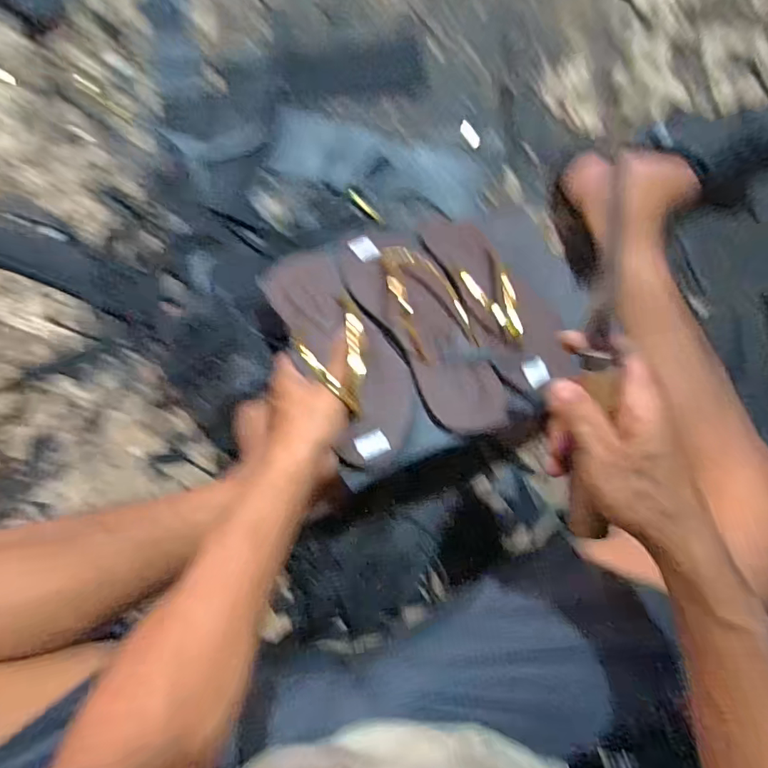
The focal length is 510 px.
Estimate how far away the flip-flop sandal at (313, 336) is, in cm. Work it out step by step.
Edges: (314, 249), (370, 465)
Actual span ≈ 20.0 cm
Apparent span = √((370 - 314)² + (465 - 249)²) = 223 px
Distance from the camera = focal length · actual span / apparent span = 510 · 20.0 / 223 = 45.7 cm
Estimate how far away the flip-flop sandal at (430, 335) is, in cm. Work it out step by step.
Edges: (360, 236), (492, 432)
Actual span ≈ 21.5 cm
Apparent span = √((492 - 360)² + (432 - 236)²) = 236 px
Distance from the camera = focal length · actual span / apparent span = 510 · 21.5 / 236 = 46.5 cm
